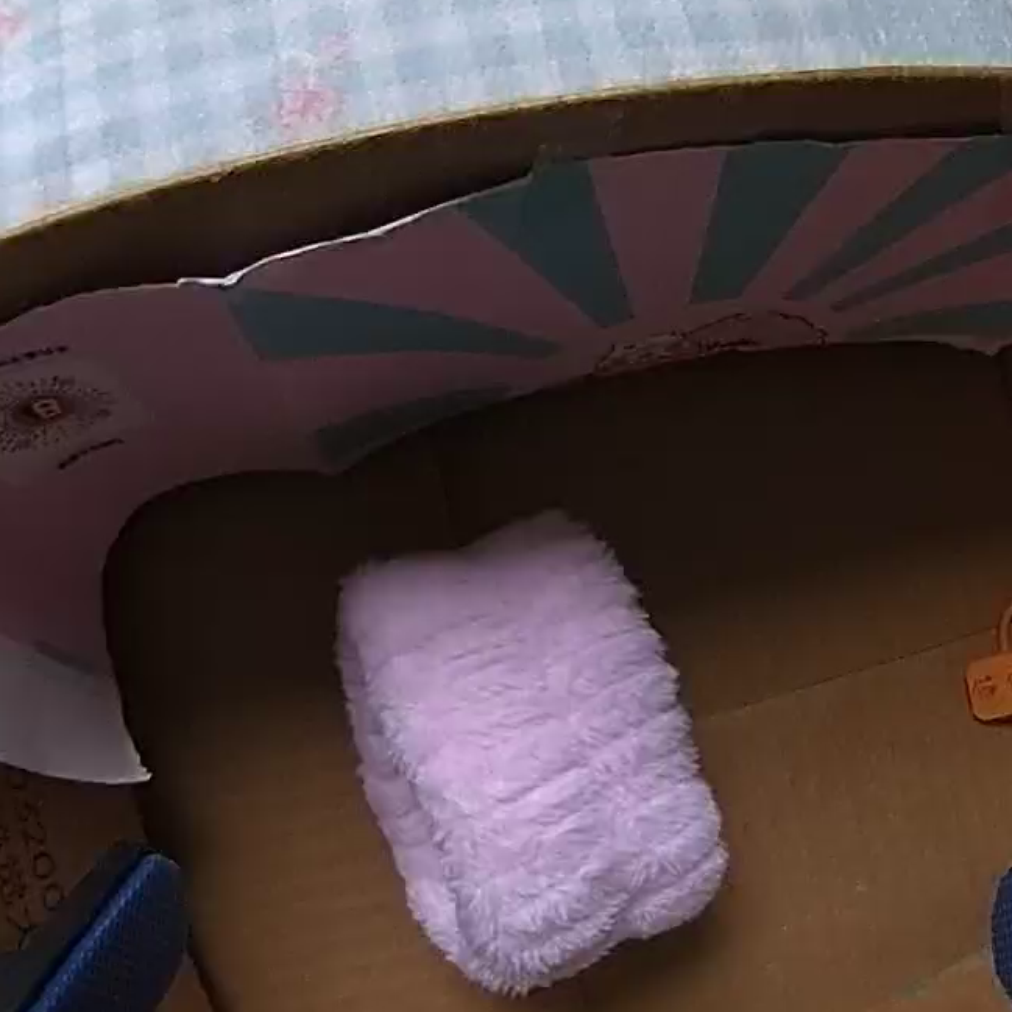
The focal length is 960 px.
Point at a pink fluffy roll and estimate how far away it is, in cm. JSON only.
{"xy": [529, 757], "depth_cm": 14.0}
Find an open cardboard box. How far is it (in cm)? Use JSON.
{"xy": [437, 144], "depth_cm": 10.1}
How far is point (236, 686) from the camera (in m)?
0.180
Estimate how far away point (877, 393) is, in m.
0.205
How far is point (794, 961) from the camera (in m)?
0.196
